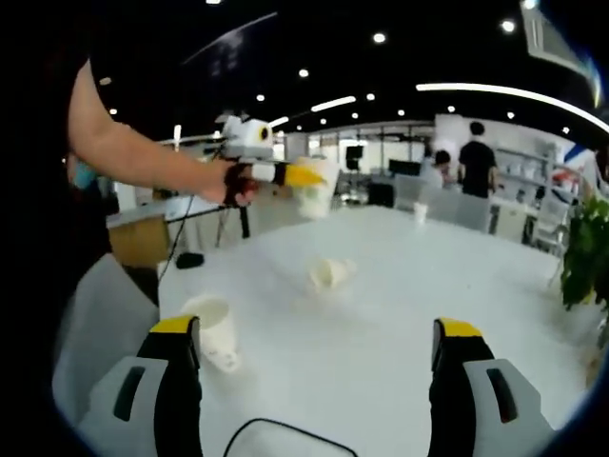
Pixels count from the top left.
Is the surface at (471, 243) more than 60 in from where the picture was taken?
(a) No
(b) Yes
a
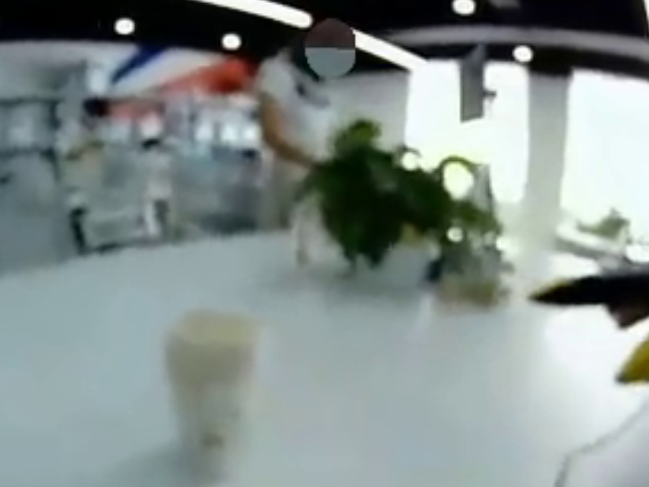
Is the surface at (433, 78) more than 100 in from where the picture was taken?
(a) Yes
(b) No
a
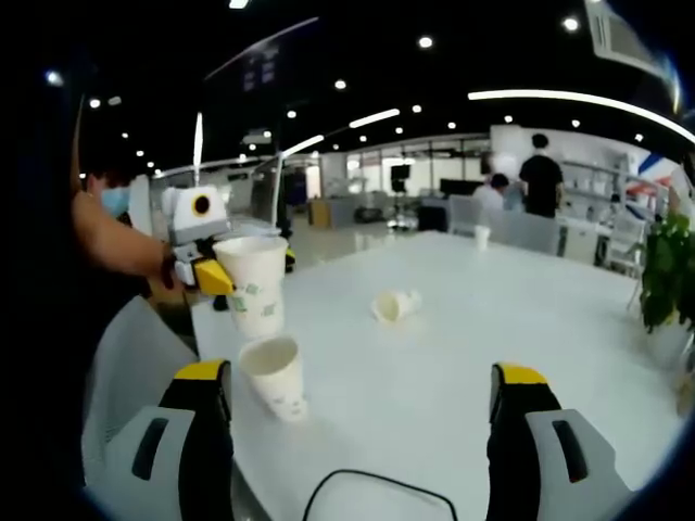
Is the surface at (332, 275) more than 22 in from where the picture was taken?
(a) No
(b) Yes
b
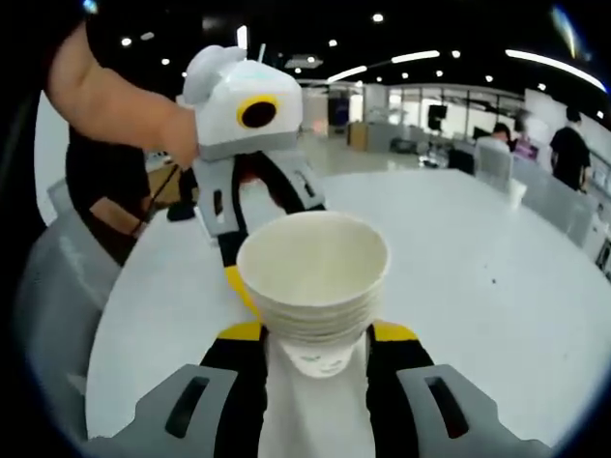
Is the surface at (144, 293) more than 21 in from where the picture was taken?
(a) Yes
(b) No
b
